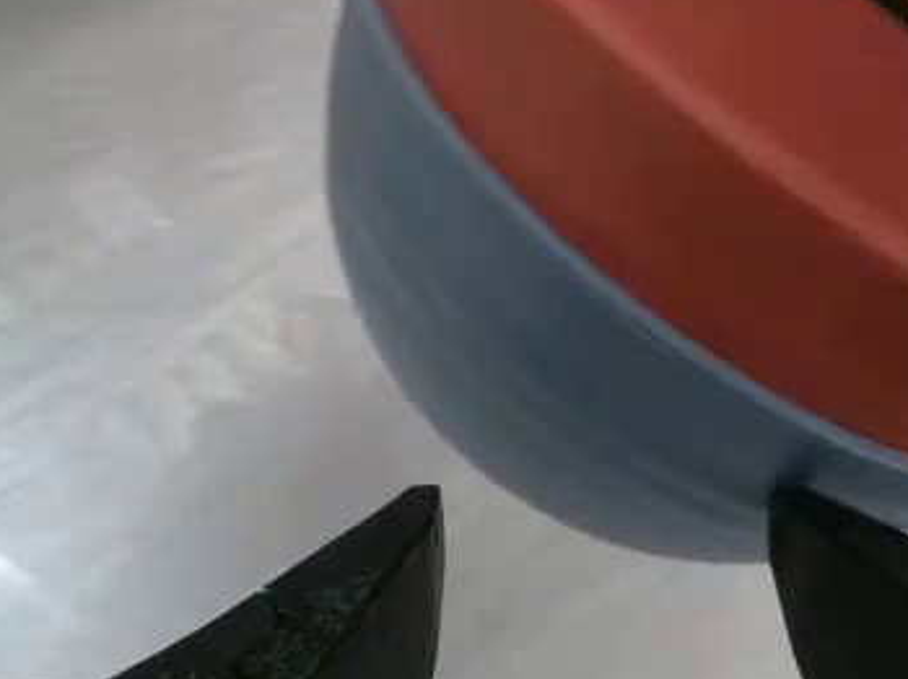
Q: Are my finger tips less than 8 cm off from the red bowl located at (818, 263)? True or false?
A: True
